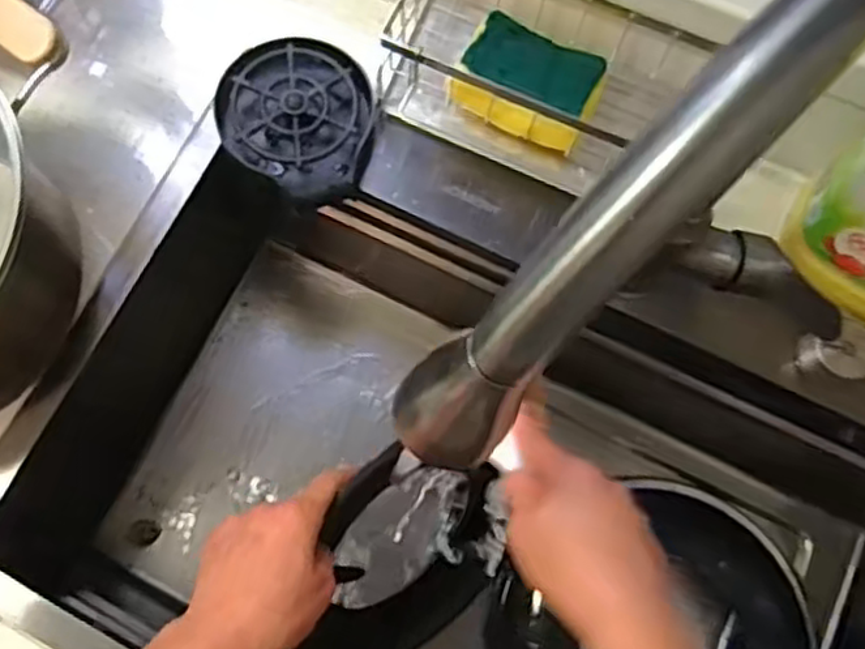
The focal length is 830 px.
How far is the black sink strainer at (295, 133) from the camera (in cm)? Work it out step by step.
Edge pixels: (294, 38), (295, 206)
True size ≈ 13.0 cm
Size in the image = sqrt((295 - 294)^2 + (206 - 38)^2) = 168 px
Distance from the camera = focal length * true size / size in the image = 830 * 13.0 / 168 = 64.2 cm
